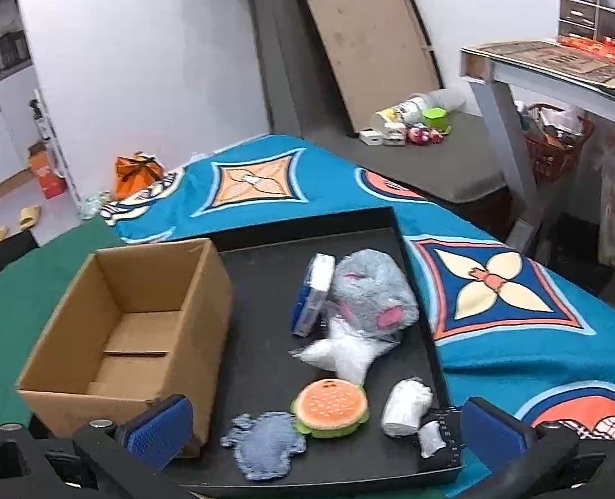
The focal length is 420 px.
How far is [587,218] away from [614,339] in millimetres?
586

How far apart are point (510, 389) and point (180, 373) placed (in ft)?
0.971

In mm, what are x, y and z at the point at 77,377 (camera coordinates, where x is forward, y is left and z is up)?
(376, 244, -127)

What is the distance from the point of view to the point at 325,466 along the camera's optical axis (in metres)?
0.309

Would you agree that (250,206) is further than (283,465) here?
Yes

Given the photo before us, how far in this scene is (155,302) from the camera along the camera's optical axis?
46.8cm

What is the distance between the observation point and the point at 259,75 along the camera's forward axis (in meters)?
1.790

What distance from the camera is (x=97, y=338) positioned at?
1.405ft

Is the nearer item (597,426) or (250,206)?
(597,426)

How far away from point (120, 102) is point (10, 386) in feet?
4.637

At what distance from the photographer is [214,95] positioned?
1728 millimetres

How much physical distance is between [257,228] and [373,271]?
0.674 feet

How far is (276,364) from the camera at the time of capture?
404mm

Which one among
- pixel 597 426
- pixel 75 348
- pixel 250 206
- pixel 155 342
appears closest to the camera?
pixel 597 426

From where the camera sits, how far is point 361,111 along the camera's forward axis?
2.976 ft

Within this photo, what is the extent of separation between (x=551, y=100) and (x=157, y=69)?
56.65 inches

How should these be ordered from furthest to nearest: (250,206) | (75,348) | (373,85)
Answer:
(373,85)
(250,206)
(75,348)

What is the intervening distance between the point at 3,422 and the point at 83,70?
146.9 centimetres

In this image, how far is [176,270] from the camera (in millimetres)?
443

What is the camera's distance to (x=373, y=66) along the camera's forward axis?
3.075 ft

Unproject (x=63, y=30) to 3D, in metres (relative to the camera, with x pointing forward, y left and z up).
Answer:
(1.243, 0.938, 0.870)

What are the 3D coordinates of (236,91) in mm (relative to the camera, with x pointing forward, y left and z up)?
(1772, 320, 717)

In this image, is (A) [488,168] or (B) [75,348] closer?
(B) [75,348]
